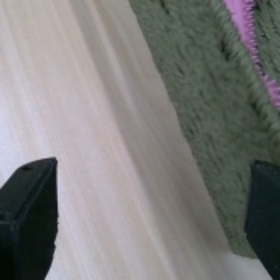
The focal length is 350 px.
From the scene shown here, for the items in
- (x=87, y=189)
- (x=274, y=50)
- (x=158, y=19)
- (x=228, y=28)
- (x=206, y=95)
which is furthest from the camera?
(x=274, y=50)

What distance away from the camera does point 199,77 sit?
0.595 feet

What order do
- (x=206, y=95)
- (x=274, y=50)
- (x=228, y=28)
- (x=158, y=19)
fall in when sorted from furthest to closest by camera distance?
(x=274, y=50) > (x=158, y=19) > (x=206, y=95) > (x=228, y=28)

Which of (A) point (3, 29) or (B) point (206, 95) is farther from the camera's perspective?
(A) point (3, 29)

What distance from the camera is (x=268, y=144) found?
13.2 centimetres

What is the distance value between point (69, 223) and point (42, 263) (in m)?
0.160

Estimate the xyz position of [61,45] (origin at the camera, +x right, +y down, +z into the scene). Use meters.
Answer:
(-0.061, -0.072, 0.267)

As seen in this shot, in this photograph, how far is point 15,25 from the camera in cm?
27.2

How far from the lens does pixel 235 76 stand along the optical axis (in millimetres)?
139

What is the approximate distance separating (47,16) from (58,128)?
0.092m

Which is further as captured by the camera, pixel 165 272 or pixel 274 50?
pixel 274 50

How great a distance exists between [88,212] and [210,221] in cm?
8.3

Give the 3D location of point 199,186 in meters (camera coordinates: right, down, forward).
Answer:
(0.040, 0.032, 0.241)

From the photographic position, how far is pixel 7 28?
271 mm

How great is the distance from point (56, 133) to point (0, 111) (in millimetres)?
47

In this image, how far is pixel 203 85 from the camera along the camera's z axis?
178 mm

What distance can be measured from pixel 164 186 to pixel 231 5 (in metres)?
0.129

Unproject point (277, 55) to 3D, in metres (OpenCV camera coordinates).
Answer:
(0.099, -0.061, 0.261)

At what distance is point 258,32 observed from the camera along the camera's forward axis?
266 millimetres

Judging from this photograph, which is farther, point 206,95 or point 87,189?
point 87,189

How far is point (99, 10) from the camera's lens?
27.4 centimetres

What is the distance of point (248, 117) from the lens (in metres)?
0.141
